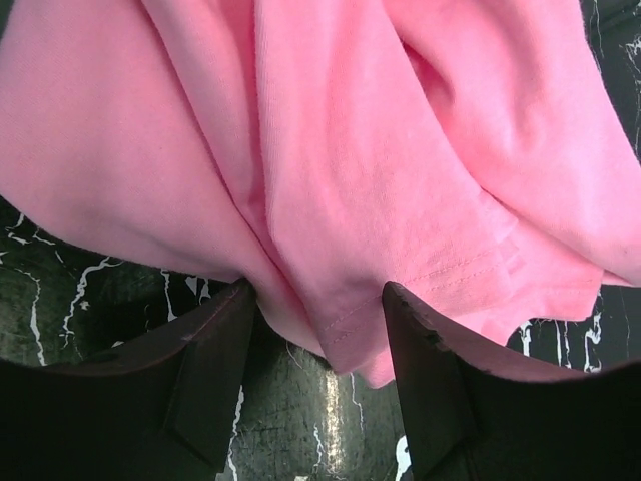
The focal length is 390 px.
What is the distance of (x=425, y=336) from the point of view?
95 mm

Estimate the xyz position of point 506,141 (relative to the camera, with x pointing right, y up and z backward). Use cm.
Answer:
(7.0, 3.9, -14.8)

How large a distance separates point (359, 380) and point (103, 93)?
147 millimetres

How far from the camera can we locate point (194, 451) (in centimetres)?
8.8

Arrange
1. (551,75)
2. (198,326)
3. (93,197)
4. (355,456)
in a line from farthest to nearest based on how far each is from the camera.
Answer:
(355,456) > (551,75) > (93,197) > (198,326)

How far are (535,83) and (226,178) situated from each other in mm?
116

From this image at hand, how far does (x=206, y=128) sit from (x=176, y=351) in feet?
0.23

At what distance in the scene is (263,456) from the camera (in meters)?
0.15

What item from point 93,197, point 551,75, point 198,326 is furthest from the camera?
point 551,75

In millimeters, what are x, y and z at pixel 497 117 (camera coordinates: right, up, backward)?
(66, 47, -145)

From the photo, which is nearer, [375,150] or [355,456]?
[375,150]

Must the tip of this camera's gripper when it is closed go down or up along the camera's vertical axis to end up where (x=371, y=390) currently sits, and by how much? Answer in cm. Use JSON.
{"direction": "down", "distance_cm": 4.8}

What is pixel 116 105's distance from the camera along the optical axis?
0.12 metres

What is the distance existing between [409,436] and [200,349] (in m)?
0.06

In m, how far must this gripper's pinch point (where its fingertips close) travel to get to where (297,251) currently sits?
0.02

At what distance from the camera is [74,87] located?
0.365 feet

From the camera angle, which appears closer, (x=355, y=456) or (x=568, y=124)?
(x=568, y=124)

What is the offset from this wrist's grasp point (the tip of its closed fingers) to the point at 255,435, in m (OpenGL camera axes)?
(-0.024, -0.055, -0.001)

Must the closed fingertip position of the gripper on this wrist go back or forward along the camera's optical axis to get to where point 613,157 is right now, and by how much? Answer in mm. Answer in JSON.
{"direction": "forward", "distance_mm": 20}

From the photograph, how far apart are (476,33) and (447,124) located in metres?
0.03

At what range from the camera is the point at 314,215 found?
13.2cm

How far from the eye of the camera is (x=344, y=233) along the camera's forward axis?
135 millimetres

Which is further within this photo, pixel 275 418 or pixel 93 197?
pixel 275 418

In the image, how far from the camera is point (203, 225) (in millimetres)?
128

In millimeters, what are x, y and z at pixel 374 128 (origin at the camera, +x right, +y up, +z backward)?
(18, 40, -134)

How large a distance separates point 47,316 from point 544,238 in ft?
0.68

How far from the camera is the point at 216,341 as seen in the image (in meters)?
0.10
